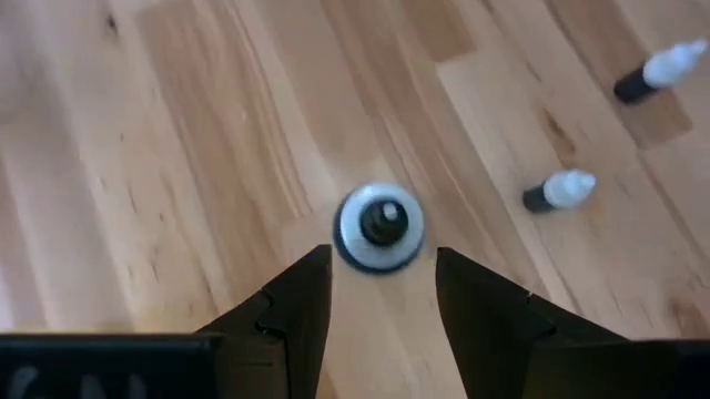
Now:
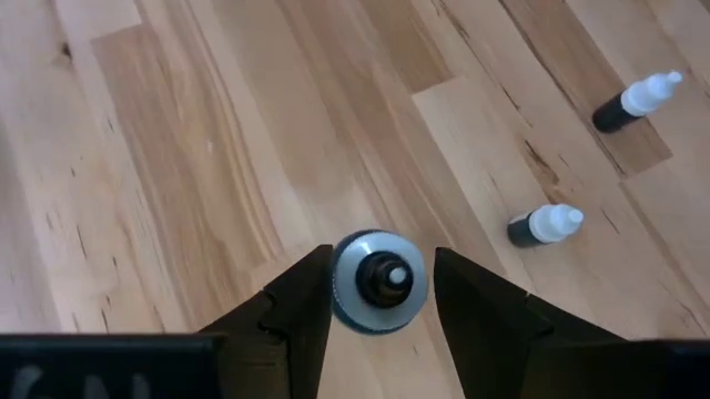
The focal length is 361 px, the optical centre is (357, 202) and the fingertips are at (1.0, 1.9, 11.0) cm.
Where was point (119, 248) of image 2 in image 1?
[164, 206]
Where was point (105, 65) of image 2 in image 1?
[148, 38]
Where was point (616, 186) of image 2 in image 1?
[634, 158]
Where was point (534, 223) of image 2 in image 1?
[548, 189]
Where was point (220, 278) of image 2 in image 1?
[254, 234]
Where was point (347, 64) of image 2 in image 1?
[374, 36]
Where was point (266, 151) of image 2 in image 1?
[296, 120]
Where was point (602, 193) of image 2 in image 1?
[619, 164]
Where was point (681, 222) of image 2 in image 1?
[697, 193]
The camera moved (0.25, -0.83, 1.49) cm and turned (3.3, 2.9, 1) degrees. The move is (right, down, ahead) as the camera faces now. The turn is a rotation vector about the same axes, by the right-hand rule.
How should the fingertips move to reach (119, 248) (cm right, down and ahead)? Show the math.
In image 1: (164, 206)
Lens distortion: small
With the camera's turn undone = (164, 206) rotated by (-3.3, -2.9, -1) degrees = (140, 231)
Shift in x = 140 - 119 = 21 px
Pixels from centre = 140 - 357 = -217 px
Depth = (focal length * move right - pixels from centre * move ahead) / shift = (361 * 0.25 - (-217) * 1.49) / 21 = (90.25 - (-323.33)) / 21 = 413.58 / 21 = 19.7 cm
Right of the camera ≈ -13.2 cm
Down from the camera ≈ 2.6 cm
Offset = (right, down, depth) - fingertips = (-13.2, 2.6, 19.7) - (1.0, 1.9, 11.0) = (-14.2, 0.7, 8.7) cm
Between the fingers? no
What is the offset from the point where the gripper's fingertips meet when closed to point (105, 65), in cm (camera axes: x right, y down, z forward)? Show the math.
In image 1: (148, 38)
Lens distortion: small
With the camera's turn undone = (148, 38) rotated by (-3.3, -2.9, -1) degrees = (126, 62)
Shift in x = 126 - 105 = 21 px
Pixels from centre = 126 - 357 = -231 px
Depth = (focal length * move right - pixels from centre * move ahead) / shift = (361 * 0.25 - (-231) * 1.49) / 21 = (90.25 - (-344.19)) / 21 = 434.44 / 21 = 20.7 cm
Right of the camera ≈ -14.7 cm
Down from the camera ≈ -8.0 cm
Offset = (right, down, depth) - fingertips = (-14.7, -8.0, 20.7) - (1.0, 1.9, 11.0) = (-15.7, -9.9, 9.7) cm
Between the fingers? no
